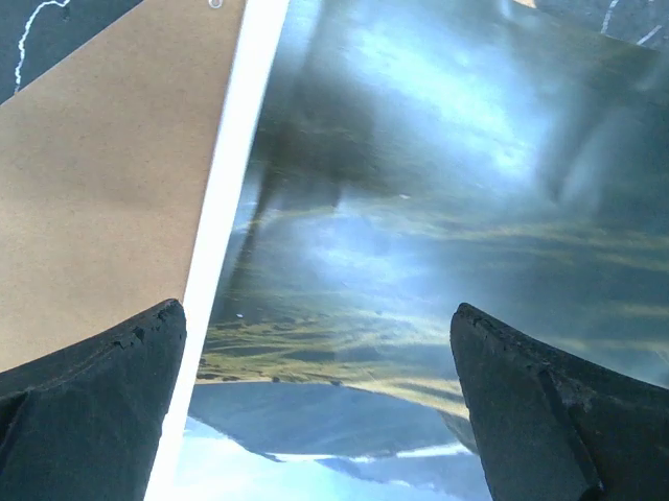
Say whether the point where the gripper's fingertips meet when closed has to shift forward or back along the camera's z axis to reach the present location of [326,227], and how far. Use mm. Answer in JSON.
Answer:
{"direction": "forward", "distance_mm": 48}

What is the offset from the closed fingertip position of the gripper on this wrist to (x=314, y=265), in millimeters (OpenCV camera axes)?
(-3, -12, 54)

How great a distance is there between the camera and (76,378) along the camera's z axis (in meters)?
0.082

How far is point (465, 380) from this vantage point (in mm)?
134

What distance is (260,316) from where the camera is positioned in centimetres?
21.1

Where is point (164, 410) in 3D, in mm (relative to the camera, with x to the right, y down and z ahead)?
(-49, 47, 129)

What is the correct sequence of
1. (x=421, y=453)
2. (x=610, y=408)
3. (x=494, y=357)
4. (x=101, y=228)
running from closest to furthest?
(x=610, y=408), (x=494, y=357), (x=101, y=228), (x=421, y=453)

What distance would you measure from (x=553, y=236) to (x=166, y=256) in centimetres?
17.6

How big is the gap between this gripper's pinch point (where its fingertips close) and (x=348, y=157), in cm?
6.9

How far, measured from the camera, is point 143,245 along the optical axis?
0.618 ft

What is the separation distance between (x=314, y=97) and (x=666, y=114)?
6.01 inches

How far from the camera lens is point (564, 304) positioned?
0.231m

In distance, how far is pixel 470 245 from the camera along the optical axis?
0.210 metres

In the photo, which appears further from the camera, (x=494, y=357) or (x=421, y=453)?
(x=421, y=453)

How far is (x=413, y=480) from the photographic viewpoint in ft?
0.911

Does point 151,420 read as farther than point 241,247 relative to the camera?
No

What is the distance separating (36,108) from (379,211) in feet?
0.450

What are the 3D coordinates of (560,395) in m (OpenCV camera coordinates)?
(0.041, 0.026, 0.081)

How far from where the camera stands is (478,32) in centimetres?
17.2

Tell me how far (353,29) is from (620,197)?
14.4cm

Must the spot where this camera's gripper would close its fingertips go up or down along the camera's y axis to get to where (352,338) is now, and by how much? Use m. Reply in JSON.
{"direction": "down", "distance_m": 0.024}

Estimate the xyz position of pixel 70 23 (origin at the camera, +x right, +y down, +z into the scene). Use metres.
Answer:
(-0.091, -0.078, 0.152)

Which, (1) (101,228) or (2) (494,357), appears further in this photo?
(1) (101,228)

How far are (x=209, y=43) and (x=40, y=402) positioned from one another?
0.133 m

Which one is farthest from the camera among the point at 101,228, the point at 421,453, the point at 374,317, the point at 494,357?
the point at 421,453

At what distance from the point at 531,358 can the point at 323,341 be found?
137 millimetres

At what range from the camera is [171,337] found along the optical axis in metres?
0.134
